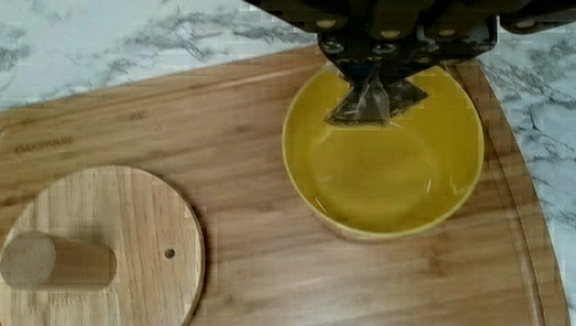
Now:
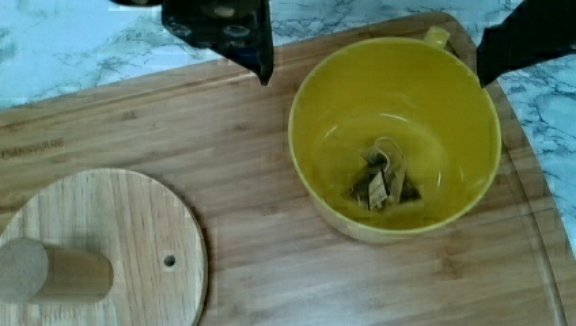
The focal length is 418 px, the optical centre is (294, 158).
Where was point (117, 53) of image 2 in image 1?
[126, 55]
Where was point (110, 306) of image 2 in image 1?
[113, 293]
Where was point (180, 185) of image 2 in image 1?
[181, 183]
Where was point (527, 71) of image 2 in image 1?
[523, 79]
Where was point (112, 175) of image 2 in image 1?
[117, 173]
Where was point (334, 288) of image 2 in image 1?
[325, 284]
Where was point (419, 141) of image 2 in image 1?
[410, 146]
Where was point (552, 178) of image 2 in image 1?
[541, 184]
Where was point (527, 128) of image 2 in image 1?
[519, 135]
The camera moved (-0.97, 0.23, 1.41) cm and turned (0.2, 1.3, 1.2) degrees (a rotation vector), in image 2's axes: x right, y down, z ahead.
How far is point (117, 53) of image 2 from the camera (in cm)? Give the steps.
Match in image 1: (126, 55)
Lens distortion: small
Corrected for the turn = (126, 55) rotated by (-0.2, -1.3, -1.2) degrees = (113, 59)
Disparity in y = 59 − 53 = 6 px, too small to triangulate
Estimated depth ≈ 37.0 cm
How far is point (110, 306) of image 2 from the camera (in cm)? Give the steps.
Match in image 1: (113, 293)
Lens distortion: small
Corrected for the turn = (113, 293) rotated by (-0.2, -1.3, -1.2) degrees = (104, 300)
Disparity in x = 104 − 110 = -6 px, too small to triangulate
Estimated depth ≈ 25.7 cm
